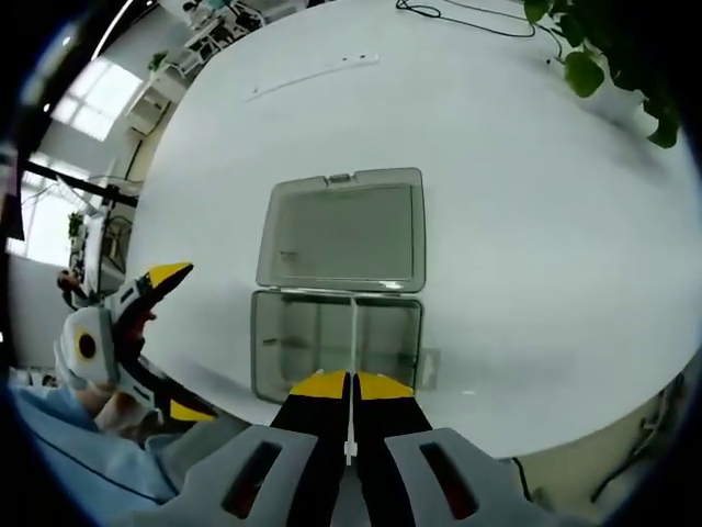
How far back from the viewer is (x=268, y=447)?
0.160 ft

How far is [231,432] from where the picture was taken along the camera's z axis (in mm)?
252

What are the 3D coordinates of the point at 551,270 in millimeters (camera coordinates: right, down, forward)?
(205, 0, 174)

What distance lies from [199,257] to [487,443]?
1.557 feet

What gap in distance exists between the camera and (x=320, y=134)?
277 mm

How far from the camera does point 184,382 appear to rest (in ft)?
1.02

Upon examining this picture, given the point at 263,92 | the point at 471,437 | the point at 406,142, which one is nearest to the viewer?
the point at 471,437

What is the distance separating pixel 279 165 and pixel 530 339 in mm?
372

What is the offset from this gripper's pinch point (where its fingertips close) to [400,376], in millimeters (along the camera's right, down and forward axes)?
(44, 42, 84)

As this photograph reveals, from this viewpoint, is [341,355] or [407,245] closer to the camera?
[407,245]

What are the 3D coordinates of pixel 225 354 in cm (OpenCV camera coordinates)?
(-18.0, 11.9, 28.1)

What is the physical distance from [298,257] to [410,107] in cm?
24.0

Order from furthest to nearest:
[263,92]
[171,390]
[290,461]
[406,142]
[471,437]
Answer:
[263,92], [406,142], [471,437], [171,390], [290,461]

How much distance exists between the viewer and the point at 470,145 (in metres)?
0.21

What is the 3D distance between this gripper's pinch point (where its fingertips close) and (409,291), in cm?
8.1

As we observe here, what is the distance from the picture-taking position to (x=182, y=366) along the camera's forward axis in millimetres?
315

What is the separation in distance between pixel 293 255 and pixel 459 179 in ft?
0.63

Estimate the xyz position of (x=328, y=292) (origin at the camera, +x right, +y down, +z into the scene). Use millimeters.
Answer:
(-21, 20, 211)

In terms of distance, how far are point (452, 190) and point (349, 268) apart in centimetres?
13.5

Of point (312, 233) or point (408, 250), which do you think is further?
point (312, 233)

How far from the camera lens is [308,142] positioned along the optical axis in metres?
0.28

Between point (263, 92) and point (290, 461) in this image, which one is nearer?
point (290, 461)

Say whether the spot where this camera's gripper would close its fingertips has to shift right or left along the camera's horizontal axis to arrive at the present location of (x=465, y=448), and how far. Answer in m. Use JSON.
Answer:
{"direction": "right", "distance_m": 0.029}

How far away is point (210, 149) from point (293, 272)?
1.194ft

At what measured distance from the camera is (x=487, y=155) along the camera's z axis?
208 mm

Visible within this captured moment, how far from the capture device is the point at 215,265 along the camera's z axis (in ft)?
1.00

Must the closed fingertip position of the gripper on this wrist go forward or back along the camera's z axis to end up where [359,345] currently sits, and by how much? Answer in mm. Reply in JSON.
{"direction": "forward", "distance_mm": 100}
